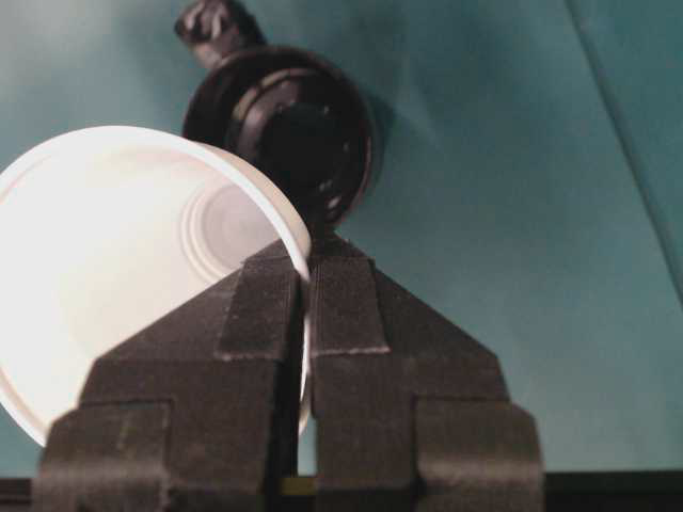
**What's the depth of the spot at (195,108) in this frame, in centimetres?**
Around 25.4 cm

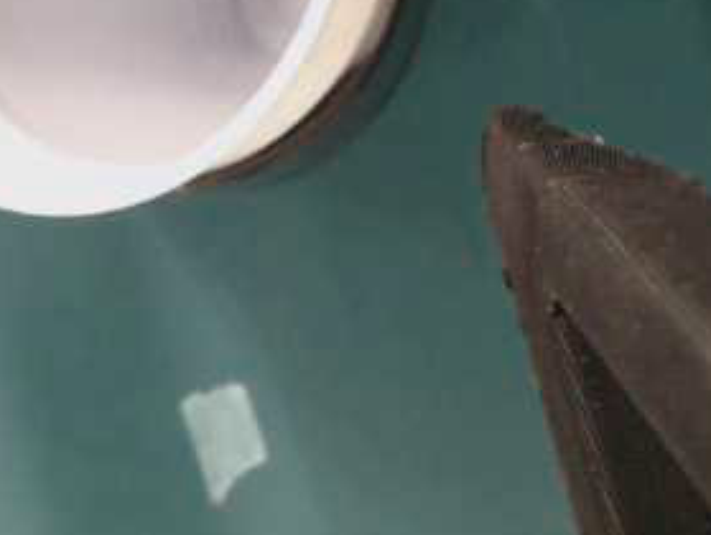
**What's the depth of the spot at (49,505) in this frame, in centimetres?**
Around 29.9 cm

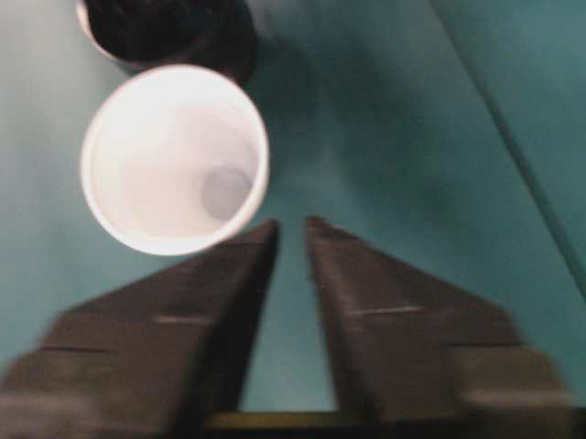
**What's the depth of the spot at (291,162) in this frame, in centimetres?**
Around 31.4 cm

